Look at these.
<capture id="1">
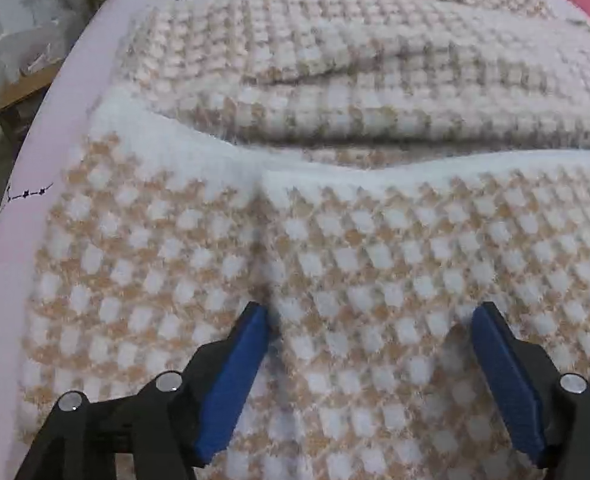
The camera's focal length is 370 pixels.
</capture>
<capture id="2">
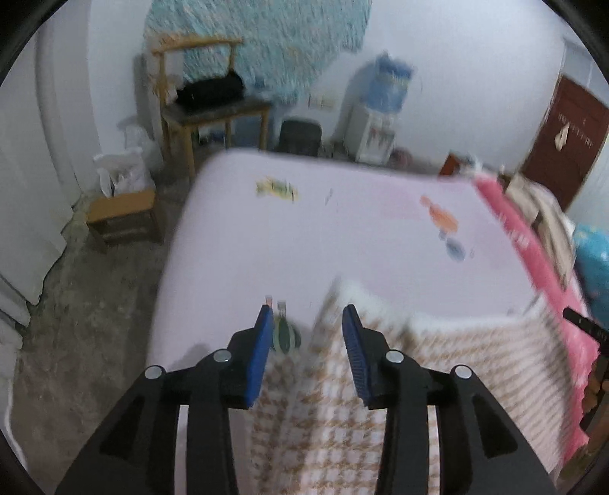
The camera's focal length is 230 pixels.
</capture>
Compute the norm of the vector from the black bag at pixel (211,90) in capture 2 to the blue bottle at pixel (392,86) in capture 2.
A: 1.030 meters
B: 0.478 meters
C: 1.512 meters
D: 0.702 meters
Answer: A
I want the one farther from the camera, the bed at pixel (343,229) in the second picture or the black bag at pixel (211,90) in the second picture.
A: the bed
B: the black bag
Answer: B
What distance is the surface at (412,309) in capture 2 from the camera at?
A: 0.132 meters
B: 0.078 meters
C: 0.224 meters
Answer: C
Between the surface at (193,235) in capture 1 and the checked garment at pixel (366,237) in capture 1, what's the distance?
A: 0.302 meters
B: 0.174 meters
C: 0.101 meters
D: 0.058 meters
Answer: D
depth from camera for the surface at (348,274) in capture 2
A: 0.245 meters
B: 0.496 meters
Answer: A
